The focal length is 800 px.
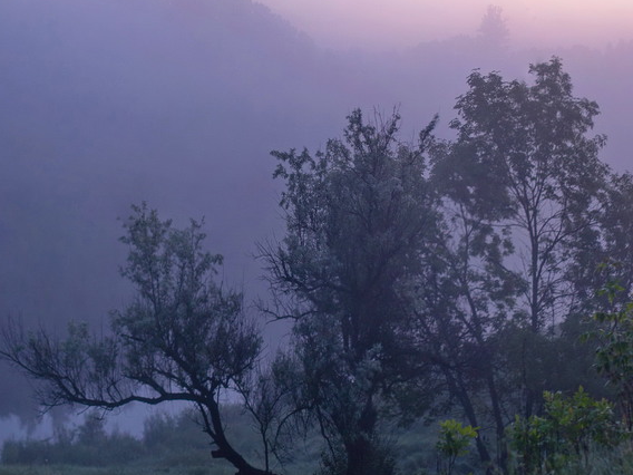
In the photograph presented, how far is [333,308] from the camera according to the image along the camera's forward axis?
17.2 metres

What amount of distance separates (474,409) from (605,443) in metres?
14.1

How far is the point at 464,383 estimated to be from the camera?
19.4 meters

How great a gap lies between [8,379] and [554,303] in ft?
134

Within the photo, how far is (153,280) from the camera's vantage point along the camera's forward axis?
17.3m

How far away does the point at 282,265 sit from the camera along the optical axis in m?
17.2

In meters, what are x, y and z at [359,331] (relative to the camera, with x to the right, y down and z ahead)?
(0.94, 2.06, 17.49)

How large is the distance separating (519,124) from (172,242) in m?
9.81

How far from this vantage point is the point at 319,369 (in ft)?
52.7

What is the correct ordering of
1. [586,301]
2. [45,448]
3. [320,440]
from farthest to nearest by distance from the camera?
[45,448], [320,440], [586,301]

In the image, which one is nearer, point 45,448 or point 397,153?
point 397,153

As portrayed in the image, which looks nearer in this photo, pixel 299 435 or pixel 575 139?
pixel 299 435

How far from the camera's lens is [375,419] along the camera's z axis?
17.5 metres

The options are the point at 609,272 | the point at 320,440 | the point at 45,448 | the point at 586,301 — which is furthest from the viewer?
the point at 45,448

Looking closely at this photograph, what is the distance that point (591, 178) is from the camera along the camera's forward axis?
69.2ft

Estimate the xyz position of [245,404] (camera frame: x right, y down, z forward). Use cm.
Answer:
(-151, 356, 1713)

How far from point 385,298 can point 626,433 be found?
10.9m

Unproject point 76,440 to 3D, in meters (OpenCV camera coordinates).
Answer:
(-12.16, 10.30, 40.61)

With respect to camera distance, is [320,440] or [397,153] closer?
[397,153]

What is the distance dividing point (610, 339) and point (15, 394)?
50.0 m

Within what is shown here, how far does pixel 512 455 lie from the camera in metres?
6.06

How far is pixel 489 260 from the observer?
67.5 feet

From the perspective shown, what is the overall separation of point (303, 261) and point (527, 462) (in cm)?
1015
